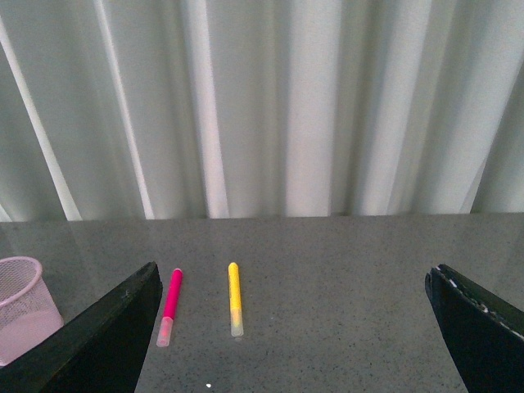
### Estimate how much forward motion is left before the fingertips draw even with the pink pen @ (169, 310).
Estimated 232 mm.

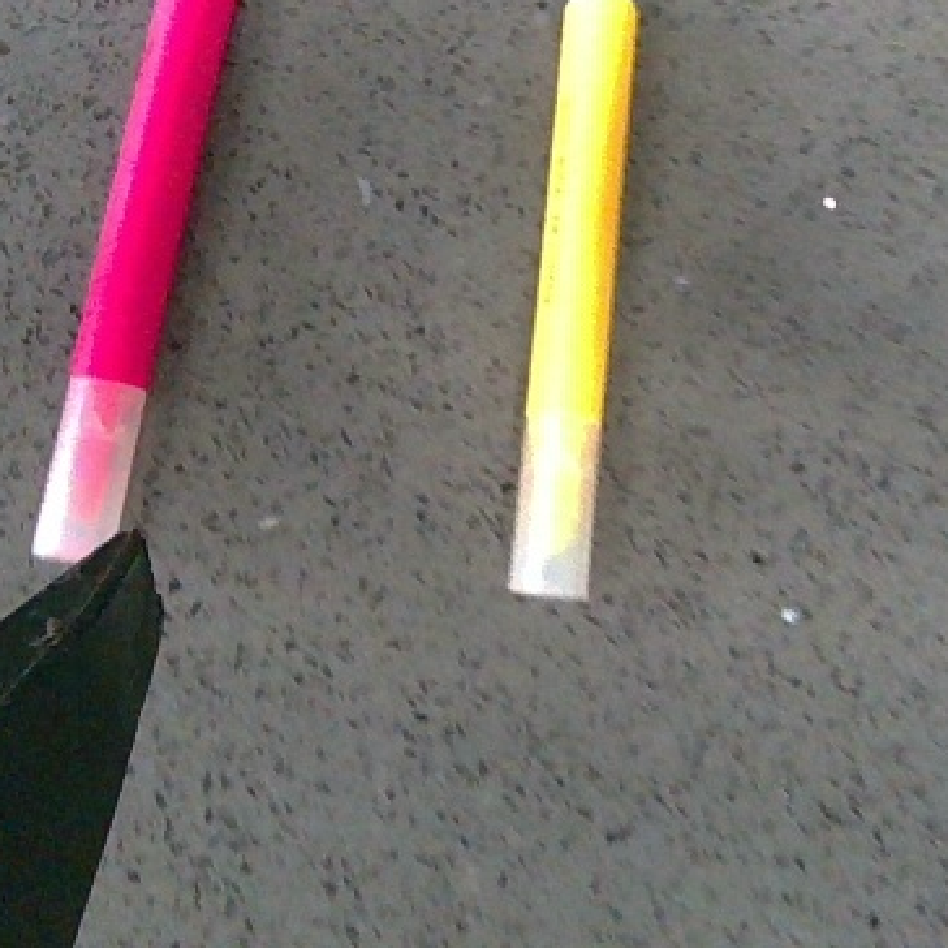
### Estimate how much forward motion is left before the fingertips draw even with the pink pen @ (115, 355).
Estimated 97 mm.

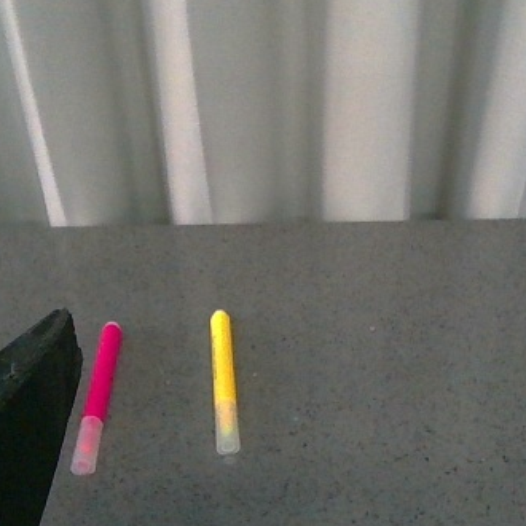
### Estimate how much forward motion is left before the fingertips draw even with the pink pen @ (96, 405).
Estimated 231 mm.

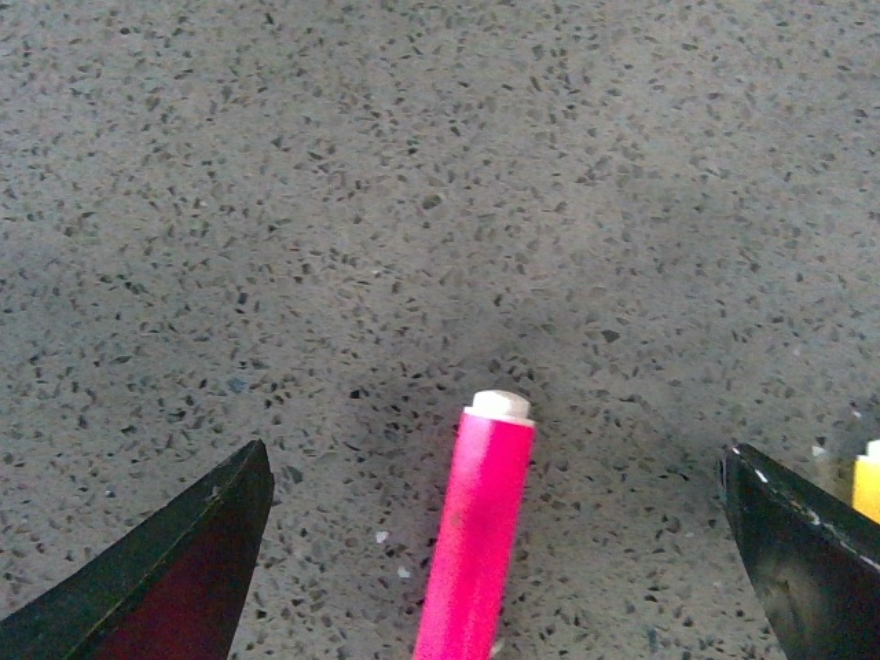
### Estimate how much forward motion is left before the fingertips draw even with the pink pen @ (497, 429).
Estimated 11 mm.

